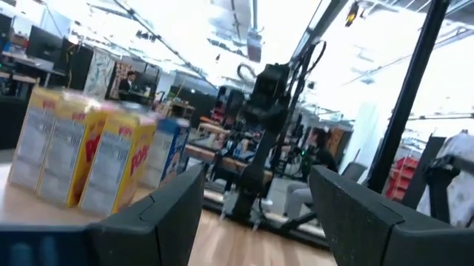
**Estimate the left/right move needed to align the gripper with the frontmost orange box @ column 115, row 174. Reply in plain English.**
The left-right offset of the frontmost orange box @ column 115, row 174 with respect to the end effector is 15.3 centimeters left.

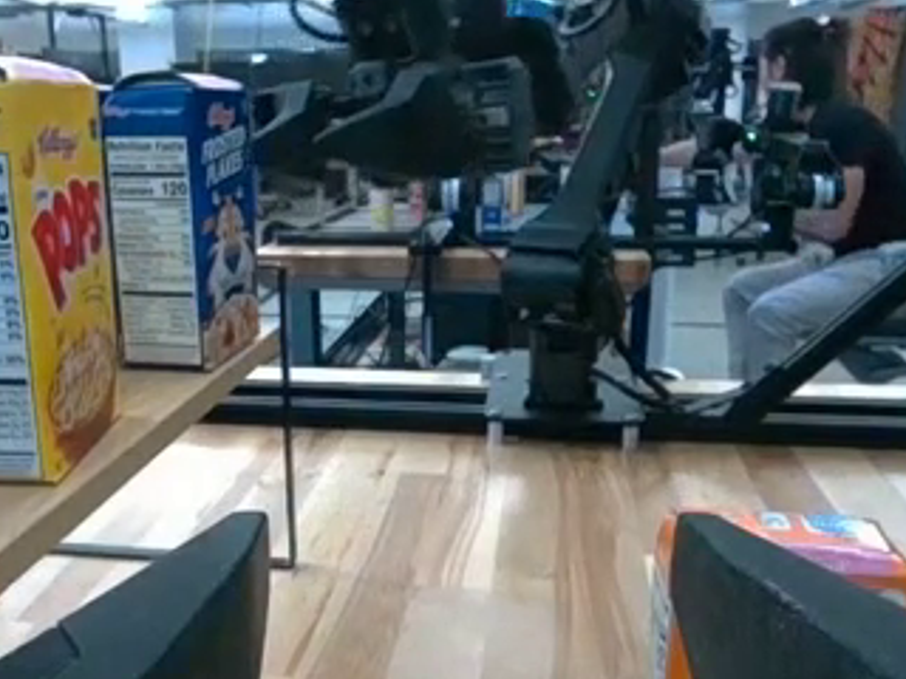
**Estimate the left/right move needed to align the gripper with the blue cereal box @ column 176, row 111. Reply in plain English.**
The left-right offset of the blue cereal box @ column 176, row 111 with respect to the end effector is 10.2 centimeters left.

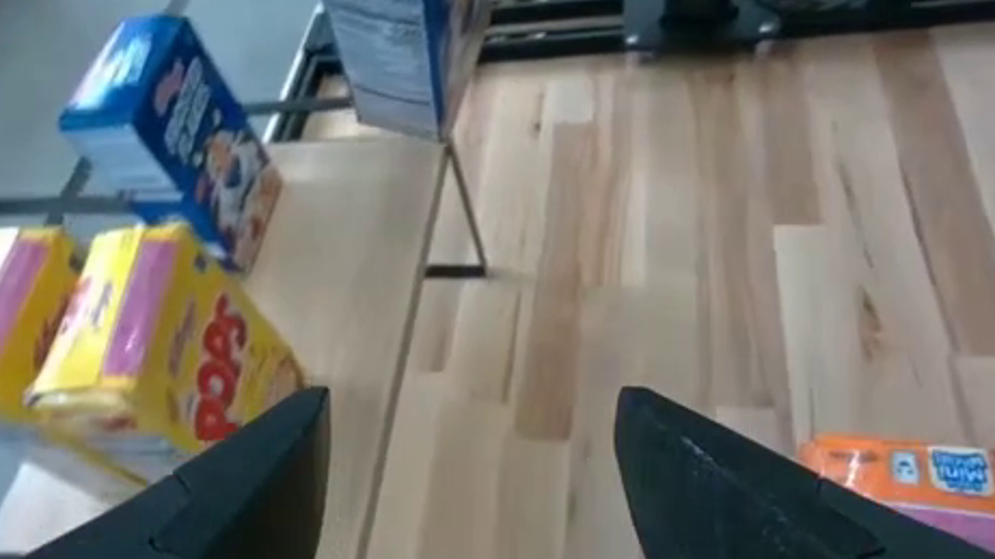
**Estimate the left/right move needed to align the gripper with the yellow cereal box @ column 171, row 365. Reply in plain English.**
The left-right offset of the yellow cereal box @ column 171, row 365 with respect to the end effector is 9.8 centimeters left.

